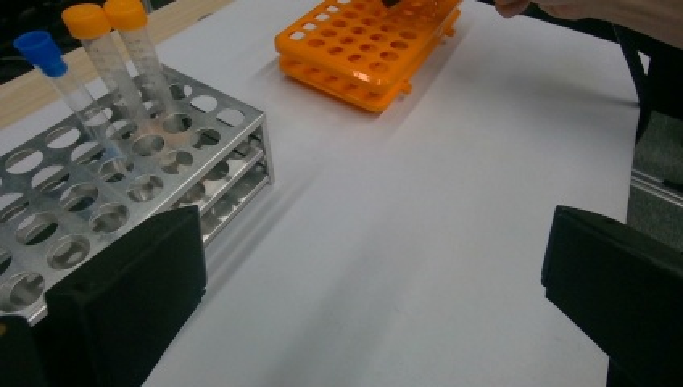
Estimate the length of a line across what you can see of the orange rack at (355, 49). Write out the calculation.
True span ≈ 15.6 cm
Opposite edges: (281, 55), (427, 55)
Span in pixels = 427 − 281 = 146 px
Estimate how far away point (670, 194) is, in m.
1.17
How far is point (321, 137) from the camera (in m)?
0.33
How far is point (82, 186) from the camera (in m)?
0.19
